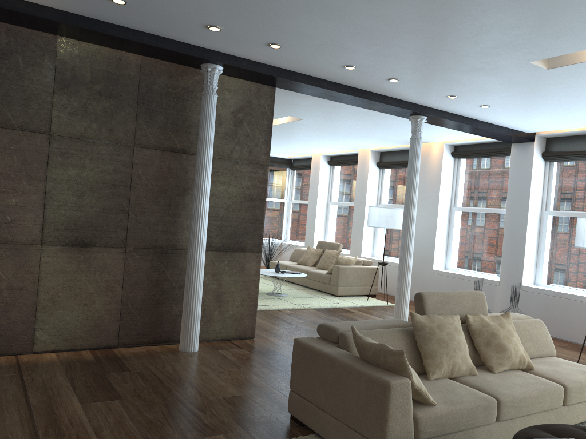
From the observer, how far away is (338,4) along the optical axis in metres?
3.64

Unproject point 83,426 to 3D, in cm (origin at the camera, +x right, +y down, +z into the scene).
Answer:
(-134, 133, 325)

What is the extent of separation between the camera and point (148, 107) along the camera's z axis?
5057mm

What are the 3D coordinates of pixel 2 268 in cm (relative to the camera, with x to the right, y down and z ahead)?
(-255, 43, 445)

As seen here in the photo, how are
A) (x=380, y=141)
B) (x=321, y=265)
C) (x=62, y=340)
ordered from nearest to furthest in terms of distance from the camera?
1. (x=62, y=340)
2. (x=380, y=141)
3. (x=321, y=265)

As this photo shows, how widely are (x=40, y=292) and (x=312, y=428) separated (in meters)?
2.83

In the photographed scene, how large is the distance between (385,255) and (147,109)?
23.1 feet

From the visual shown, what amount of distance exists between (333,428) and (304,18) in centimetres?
298

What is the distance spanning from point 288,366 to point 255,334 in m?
1.25

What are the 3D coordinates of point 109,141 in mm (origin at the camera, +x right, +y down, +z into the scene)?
(-1767, -750, 4874)

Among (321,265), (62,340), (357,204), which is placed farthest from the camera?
(357,204)

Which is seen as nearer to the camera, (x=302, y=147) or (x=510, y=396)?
(x=510, y=396)

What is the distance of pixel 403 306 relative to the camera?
263 inches

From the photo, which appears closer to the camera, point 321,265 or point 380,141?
point 380,141

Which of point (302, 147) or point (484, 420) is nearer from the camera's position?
point (484, 420)

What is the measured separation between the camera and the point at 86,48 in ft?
15.5

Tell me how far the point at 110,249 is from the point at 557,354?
5.47 meters

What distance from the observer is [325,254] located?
414 inches

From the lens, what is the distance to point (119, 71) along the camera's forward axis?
4.89 metres

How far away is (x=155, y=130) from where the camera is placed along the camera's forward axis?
5.11 metres

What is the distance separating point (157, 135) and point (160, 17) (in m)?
1.28

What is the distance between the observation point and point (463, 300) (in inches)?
165

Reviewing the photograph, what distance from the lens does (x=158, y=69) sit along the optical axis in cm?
509
